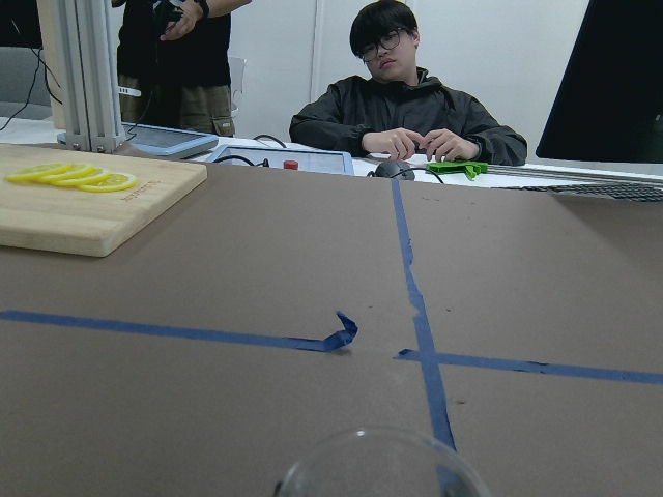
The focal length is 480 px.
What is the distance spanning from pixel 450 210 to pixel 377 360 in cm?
30.9

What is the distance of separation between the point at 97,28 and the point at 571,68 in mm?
600

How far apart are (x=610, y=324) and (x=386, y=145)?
2.860 ft

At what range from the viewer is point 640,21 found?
0.615 m

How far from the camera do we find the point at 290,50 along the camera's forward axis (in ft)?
7.817

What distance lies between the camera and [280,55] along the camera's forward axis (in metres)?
2.392

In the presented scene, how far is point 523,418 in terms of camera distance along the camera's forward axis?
24.3cm

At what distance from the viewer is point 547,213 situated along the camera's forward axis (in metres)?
0.563

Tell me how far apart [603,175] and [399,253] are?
0.993 metres

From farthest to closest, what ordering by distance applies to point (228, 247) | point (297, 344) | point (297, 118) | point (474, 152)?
point (297, 118)
point (474, 152)
point (228, 247)
point (297, 344)

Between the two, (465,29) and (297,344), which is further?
(465,29)

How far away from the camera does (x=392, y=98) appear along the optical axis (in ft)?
4.706

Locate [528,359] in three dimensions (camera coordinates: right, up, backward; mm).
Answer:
(119, -69, -291)

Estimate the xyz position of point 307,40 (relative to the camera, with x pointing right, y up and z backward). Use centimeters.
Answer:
(-12.6, 101.8, -236.4)

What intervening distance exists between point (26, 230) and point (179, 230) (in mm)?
116

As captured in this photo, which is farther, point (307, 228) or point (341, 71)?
point (341, 71)

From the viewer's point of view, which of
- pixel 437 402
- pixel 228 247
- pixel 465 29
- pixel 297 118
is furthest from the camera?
pixel 465 29

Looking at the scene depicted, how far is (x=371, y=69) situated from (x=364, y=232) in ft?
3.751

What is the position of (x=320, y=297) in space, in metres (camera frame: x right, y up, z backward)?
(-0.009, -0.036, -0.340)

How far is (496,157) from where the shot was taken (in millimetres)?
1220

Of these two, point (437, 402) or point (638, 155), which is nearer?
point (437, 402)

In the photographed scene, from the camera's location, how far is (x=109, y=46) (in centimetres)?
58.8

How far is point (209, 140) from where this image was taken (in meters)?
1.125
